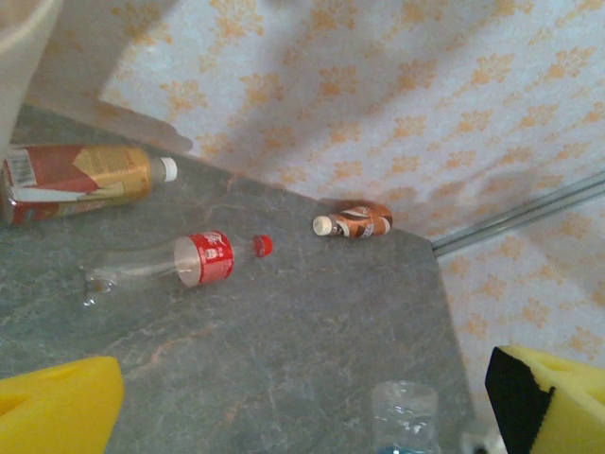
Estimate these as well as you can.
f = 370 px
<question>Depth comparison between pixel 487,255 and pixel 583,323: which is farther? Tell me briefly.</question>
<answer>Probably pixel 487,255.</answer>
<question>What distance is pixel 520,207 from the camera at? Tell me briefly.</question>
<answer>I'd say 78.4 cm.</answer>
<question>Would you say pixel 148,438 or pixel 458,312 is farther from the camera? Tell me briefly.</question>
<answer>The farther one is pixel 458,312.</answer>
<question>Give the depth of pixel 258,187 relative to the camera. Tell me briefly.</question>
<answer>Depth: 61.1 cm.</answer>
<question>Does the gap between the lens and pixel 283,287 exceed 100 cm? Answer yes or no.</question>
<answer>no</answer>
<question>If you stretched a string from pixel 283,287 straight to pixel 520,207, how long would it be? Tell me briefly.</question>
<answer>The distance is about 55.9 cm.</answer>
